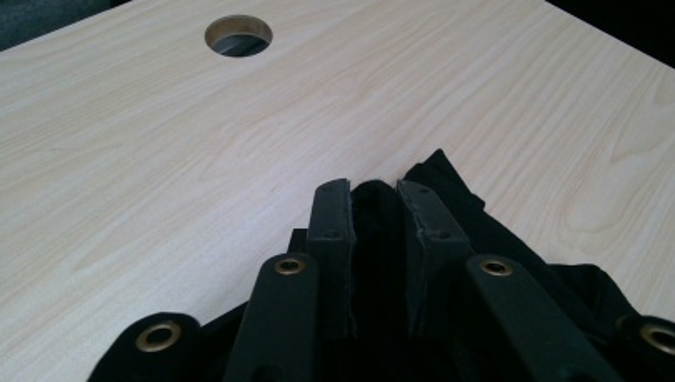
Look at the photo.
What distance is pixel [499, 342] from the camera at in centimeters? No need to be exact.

6

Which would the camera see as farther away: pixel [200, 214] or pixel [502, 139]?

pixel [502, 139]

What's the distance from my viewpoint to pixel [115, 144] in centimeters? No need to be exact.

22

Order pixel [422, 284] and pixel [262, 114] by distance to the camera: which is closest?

pixel [422, 284]

